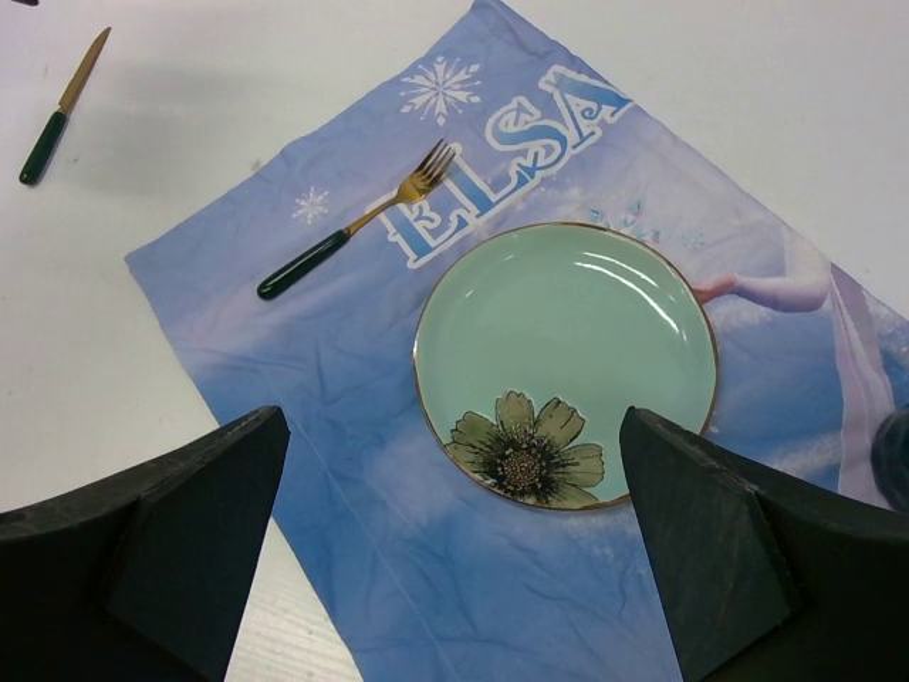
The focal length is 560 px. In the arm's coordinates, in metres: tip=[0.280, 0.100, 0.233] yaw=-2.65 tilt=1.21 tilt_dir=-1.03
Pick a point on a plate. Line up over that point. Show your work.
Plate: at (568, 343)
Where the gripper would land: (504, 490)
Error right in the image ≈ 0.046 m
Error up in the image ≈ 0.099 m
Image right, in the arm's axes = (cos(yaw), sin(yaw)) = (cos(-2.65), sin(-2.65)) = (-0.882, -0.472)
Image up, in the arm's axes = (-sin(yaw), cos(yaw)) = (0.472, -0.882)
Move = error right × image right + error up × image up = 0.046 × (-0.882, -0.472) + 0.099 × (0.472, -0.882) = (0.006, -0.109) m
Goal = tip + move = (0.280, 0.100) + (0.006, -0.109) = (0.286, -0.009) m
Length of the move = √(0.006² + (-0.109)²) = 0.109 m
Lined up already (within 0.02 m)? 0.109 ≥ 0.02, so no
